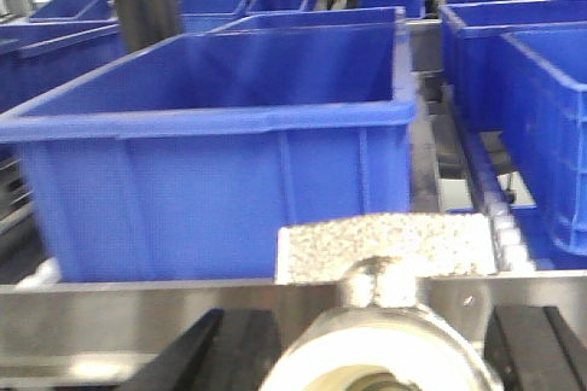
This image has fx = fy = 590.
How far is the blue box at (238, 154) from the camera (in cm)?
48.7
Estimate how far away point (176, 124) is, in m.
0.452
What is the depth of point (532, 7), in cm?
129.3
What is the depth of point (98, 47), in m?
1.191
